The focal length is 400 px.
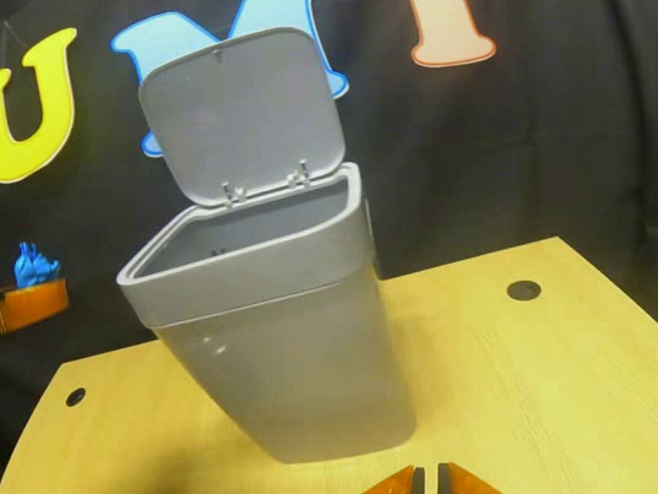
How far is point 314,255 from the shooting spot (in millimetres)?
251

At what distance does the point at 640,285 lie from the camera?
65.2 cm

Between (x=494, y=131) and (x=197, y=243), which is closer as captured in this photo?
(x=197, y=243)

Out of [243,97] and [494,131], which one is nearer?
[243,97]

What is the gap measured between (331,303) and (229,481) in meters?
0.295

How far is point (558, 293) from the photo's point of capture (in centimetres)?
51.2

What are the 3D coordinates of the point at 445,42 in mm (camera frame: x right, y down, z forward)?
(164, -404, 561)

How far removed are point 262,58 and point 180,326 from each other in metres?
0.281

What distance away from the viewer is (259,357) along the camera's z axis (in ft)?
0.960

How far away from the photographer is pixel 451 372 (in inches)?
17.06

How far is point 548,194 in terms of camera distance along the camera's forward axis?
25.58 inches

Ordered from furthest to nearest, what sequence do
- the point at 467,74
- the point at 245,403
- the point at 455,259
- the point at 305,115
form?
the point at 455,259
the point at 467,74
the point at 305,115
the point at 245,403

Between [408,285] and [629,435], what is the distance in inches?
17.41

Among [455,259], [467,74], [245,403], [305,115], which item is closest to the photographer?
[245,403]

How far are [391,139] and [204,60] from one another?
36.9cm

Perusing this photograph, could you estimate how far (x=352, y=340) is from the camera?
291mm

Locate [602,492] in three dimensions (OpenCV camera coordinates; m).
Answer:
(0.230, 0.245, 0.215)

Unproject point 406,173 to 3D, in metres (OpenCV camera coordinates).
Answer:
(0.125, -0.143, 0.646)

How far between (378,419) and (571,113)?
668 mm

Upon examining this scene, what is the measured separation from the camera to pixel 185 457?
0.411 metres

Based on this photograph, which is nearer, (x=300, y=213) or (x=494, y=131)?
(x=300, y=213)

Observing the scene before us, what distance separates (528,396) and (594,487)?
0.479 feet

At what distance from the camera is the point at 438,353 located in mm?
471
